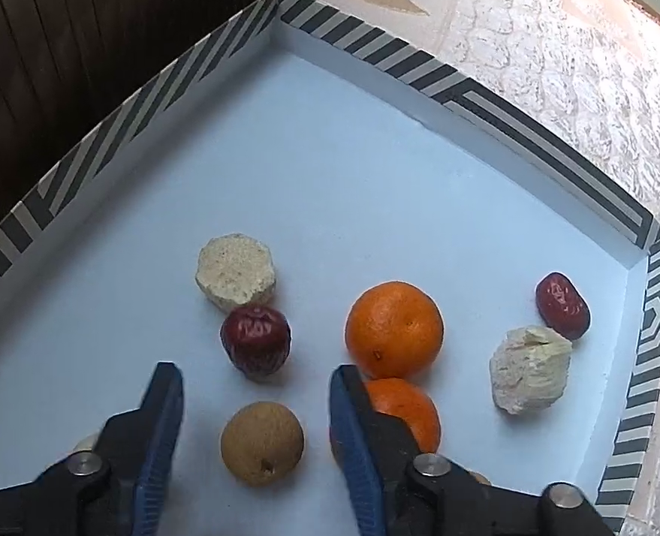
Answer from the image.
Of the point at column 504, row 8 and the point at column 426, row 435, which sits deeper in the scene? Answer: point at column 504, row 8
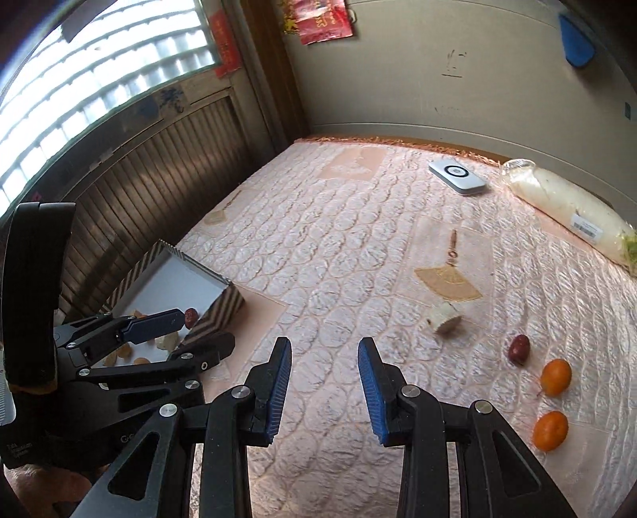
Of the point at column 145, row 416 and the point at column 453, row 242, which sits deeper in the scene? Answer: point at column 453, row 242
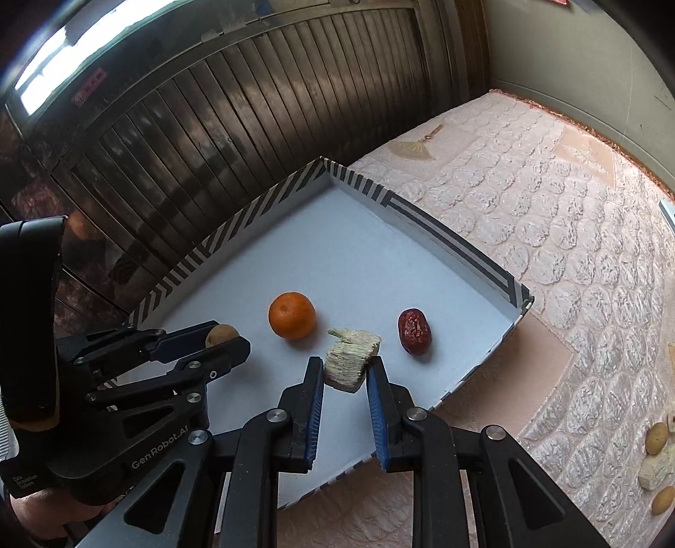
Of the point at column 365, row 346 and the point at column 502, row 219, which sits deeper in the scene? Answer: point at column 502, row 219
